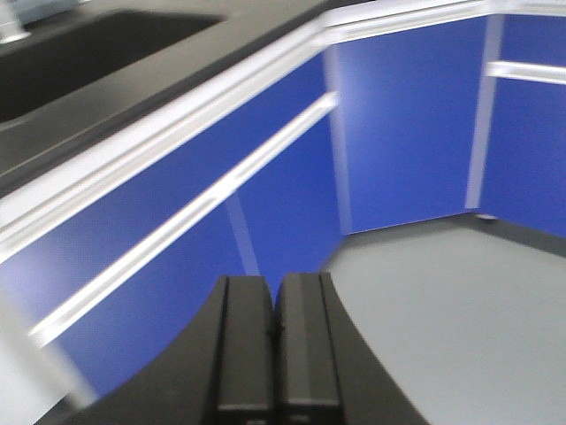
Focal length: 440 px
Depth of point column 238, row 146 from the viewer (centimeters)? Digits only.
78.3

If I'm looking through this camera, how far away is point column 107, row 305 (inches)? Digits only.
25.8

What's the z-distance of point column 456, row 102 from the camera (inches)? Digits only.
43.0

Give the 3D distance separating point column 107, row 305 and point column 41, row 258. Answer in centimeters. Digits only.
14.6

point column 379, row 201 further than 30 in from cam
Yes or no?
Yes

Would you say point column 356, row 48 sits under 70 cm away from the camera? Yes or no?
No

